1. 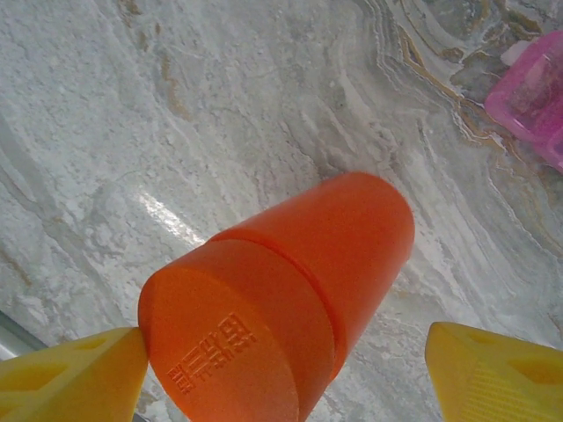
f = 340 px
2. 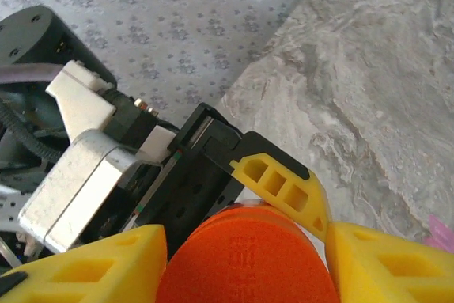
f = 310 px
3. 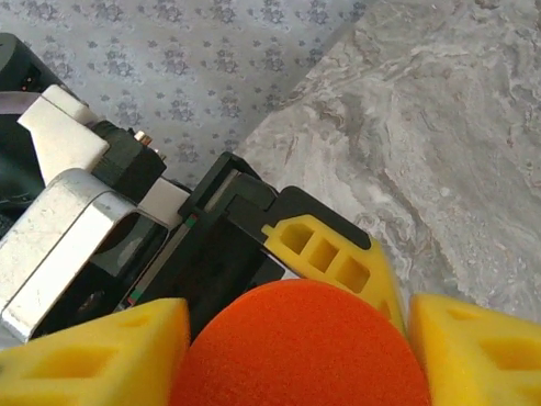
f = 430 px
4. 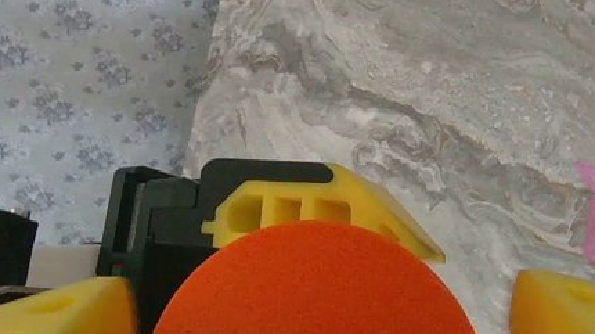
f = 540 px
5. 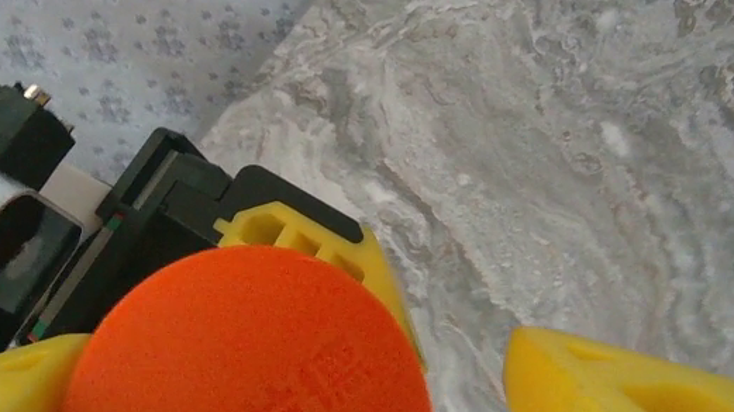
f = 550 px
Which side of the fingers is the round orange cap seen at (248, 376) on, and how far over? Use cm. left by 0.8
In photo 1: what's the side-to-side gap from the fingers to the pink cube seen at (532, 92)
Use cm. right by 11.6
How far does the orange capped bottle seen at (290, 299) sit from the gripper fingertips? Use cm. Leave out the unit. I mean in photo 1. 1.8
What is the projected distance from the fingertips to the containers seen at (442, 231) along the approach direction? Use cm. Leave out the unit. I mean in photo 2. 14.7
